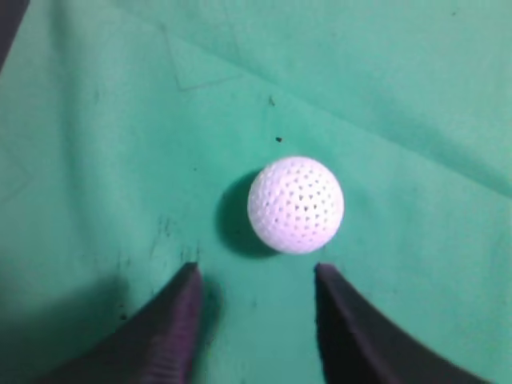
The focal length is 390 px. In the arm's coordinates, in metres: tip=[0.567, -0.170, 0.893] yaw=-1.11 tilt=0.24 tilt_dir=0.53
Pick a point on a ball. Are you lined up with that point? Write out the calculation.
Ball: at (296, 204)
Where the gripper would land: (253, 224)
Gap right in the image ≈ 0.016 m
Gap up in the image ≈ 0.010 m
Image right, in the arm's axes = (cos(yaw), sin(yaw)) = (cos(-1.11), sin(-1.11)) = (0.445, -0.896)
Image up, in the arm's axes = (-sin(yaw), cos(yaw)) = (0.896, 0.445)
Move = gap right × image right + gap up × image up = 0.016 × (0.445, -0.896) + 0.010 × (0.896, 0.445) = (0.016, -0.010) m
Goal = tip + move = (0.567, -0.170) + (0.016, -0.010) = (0.583, -0.180) m
Distance to move = √(0.016² + (-0.010)²) = 0.019 m
Lined up (within 0.02 m)? 0.019 < 0.02, so yes
